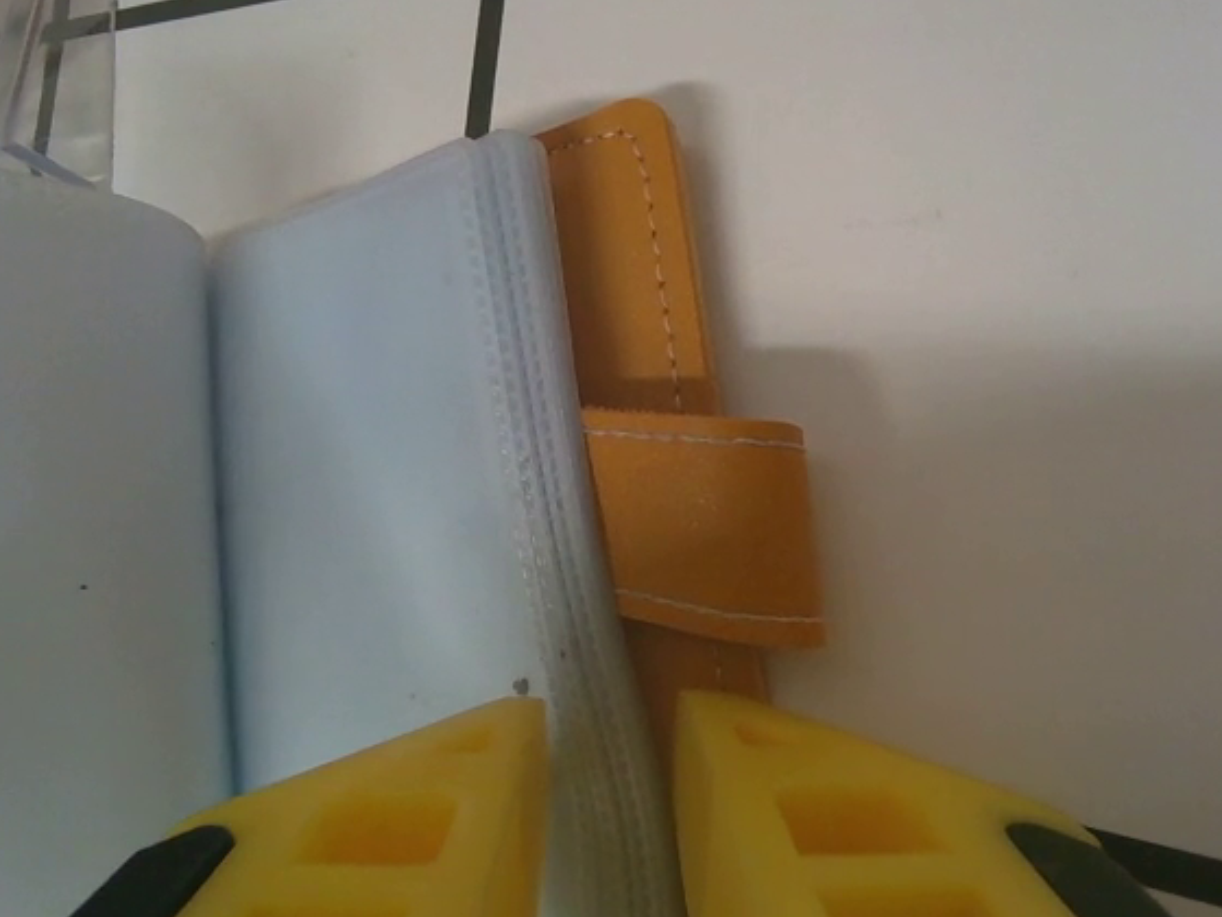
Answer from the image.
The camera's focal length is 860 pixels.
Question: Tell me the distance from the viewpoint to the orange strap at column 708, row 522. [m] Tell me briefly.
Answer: The orange strap at column 708, row 522 is at a depth of 0.082m.

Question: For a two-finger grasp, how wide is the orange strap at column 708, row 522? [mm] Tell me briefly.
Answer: The width across the orange strap at column 708, row 522 works out to 20mm.

